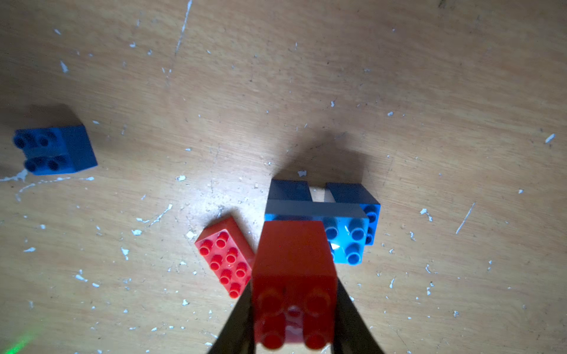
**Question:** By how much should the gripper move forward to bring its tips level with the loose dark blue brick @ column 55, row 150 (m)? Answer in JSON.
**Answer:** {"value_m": 0.070}

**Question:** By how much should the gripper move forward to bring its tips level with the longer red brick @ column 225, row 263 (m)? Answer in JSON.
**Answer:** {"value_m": 0.059}

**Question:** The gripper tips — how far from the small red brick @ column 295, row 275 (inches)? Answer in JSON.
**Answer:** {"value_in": 1.3}

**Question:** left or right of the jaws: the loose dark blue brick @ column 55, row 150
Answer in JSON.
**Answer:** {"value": "left"}

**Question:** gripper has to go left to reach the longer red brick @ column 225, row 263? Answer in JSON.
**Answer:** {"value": true}

